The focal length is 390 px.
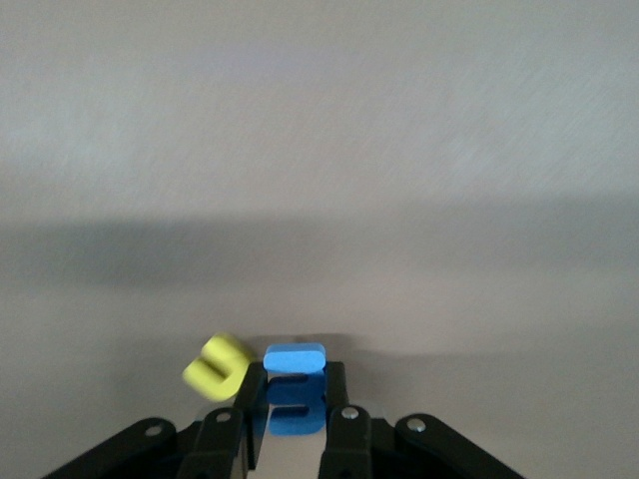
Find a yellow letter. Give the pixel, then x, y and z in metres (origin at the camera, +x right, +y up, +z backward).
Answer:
[217,365], at (-0.047, -0.056, -0.171)

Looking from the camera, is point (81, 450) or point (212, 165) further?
point (81, 450)

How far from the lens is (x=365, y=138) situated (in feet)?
0.53

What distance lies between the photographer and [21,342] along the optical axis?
0.18m

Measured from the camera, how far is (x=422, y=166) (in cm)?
16.1

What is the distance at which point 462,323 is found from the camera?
16.9 centimetres

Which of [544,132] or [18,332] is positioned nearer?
[544,132]

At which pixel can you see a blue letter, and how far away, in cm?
(295, 391), 15.0 cm

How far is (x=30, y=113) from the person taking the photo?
168 mm

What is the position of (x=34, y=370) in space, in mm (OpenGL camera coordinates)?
(-138, -62, -184)

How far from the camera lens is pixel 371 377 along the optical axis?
175 mm

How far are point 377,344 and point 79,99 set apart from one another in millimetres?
169

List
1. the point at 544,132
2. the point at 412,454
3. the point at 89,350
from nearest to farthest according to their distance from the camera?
the point at 412,454 < the point at 544,132 < the point at 89,350

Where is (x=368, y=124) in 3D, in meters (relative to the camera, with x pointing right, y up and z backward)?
(0.020, 0.048, -0.160)

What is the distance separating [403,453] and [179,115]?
0.15 metres

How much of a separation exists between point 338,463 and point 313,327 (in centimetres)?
8.6

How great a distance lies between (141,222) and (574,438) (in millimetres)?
218

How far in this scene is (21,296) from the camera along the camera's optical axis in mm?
179

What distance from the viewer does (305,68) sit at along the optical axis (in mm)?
159
